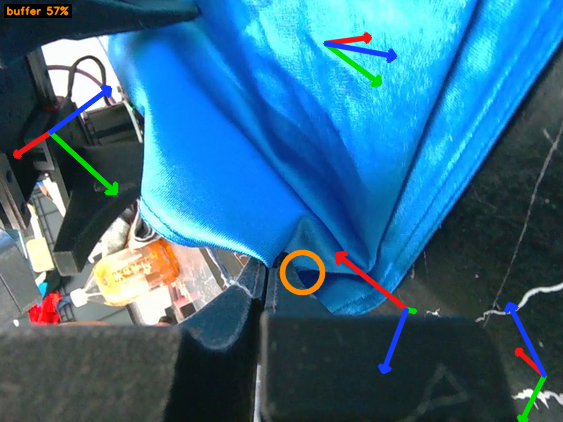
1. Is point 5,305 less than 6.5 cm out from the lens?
No
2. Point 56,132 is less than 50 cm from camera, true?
Yes
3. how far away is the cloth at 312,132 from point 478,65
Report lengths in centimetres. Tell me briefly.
Approximately 6.8 cm.
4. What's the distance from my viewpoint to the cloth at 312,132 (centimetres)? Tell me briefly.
Depth: 14.7 cm.
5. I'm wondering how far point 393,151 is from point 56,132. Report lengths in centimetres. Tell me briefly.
About 19.3 cm, straight-line.
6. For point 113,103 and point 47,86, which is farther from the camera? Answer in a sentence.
It would be point 113,103.
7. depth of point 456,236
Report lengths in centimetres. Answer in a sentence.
I'd say 11.5 cm.
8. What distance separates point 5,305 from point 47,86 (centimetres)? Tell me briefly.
About 13.8 cm.
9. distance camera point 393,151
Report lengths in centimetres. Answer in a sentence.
It's 11.9 cm away.
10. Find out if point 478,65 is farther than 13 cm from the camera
No
